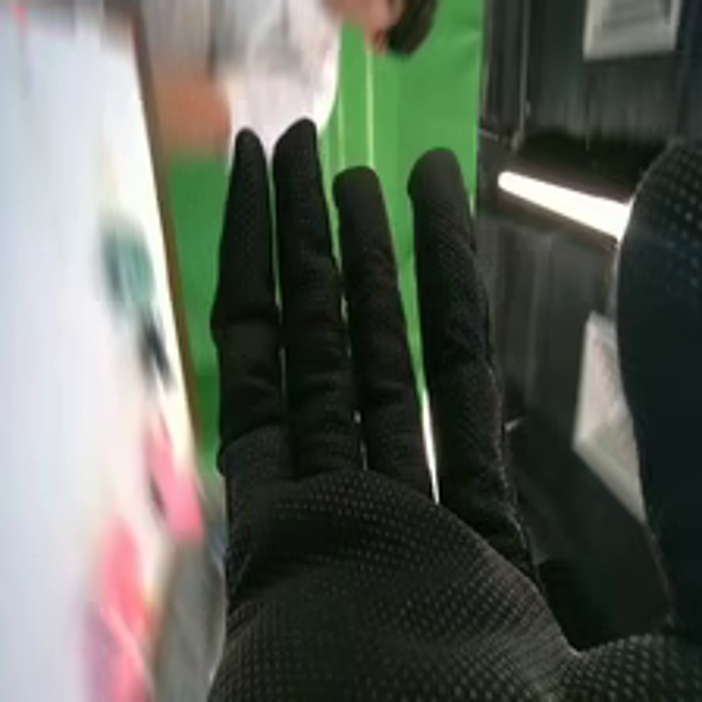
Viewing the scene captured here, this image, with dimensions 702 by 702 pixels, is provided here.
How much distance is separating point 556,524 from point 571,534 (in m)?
0.106

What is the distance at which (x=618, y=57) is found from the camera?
1.733 m

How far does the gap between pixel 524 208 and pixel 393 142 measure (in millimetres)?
1301

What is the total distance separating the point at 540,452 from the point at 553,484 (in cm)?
13.0

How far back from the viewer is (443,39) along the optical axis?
4.306 ft

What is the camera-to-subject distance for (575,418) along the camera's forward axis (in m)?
2.030

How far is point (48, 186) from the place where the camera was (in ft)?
0.726

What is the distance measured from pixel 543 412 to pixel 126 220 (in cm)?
240.3

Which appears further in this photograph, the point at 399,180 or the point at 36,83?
the point at 399,180

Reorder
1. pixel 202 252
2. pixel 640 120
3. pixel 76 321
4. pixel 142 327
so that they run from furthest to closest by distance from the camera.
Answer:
pixel 640 120 → pixel 202 252 → pixel 142 327 → pixel 76 321

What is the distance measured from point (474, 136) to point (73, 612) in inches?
56.94

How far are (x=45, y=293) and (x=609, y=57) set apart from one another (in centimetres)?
229.5

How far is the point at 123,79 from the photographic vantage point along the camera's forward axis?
13.30 inches

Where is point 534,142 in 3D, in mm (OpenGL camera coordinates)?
(1121, 722, -2193)

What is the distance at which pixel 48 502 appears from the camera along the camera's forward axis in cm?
20.1

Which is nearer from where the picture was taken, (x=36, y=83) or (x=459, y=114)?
(x=36, y=83)

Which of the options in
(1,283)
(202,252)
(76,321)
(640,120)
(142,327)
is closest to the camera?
(1,283)

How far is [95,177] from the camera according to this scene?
0.277 metres

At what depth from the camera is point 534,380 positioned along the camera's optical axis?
2.278m

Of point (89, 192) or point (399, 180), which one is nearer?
point (89, 192)

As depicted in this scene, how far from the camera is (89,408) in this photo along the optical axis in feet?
0.810

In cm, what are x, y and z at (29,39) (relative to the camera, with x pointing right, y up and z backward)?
(-19.9, 10.7, -21.6)

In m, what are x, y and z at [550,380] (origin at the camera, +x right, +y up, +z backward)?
(1.203, -0.111, -2.168)
